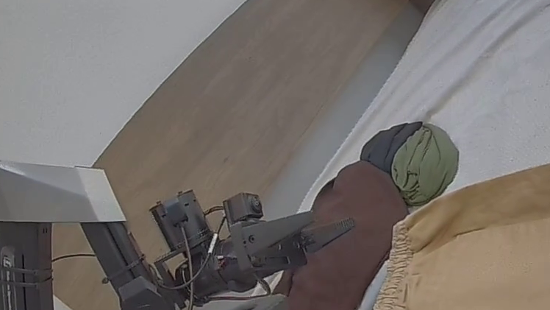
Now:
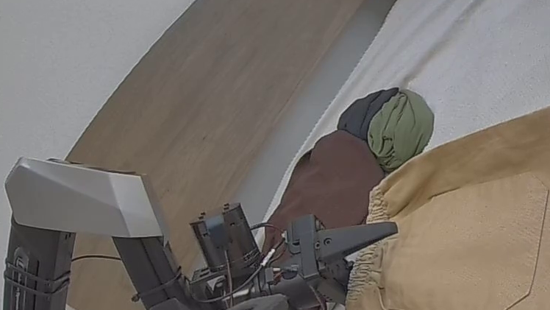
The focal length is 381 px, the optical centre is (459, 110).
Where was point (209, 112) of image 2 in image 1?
[231, 134]
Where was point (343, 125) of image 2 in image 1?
[366, 156]
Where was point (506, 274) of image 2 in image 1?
out of view
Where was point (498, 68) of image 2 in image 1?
[522, 108]
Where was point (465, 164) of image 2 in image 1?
[492, 206]
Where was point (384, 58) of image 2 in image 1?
[406, 89]
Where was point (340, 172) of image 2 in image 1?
[363, 204]
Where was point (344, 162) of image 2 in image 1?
[367, 194]
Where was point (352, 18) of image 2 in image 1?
[374, 47]
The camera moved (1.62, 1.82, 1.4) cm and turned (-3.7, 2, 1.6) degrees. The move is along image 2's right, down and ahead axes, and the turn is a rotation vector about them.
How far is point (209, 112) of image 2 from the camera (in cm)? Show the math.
In image 1: (231, 134)
Lens distortion: too large to triangulate
Depth ≈ 87.5 cm
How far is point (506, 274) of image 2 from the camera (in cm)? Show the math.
In image 1: out of view, so can't triangulate
Depth ≈ 25.3 cm
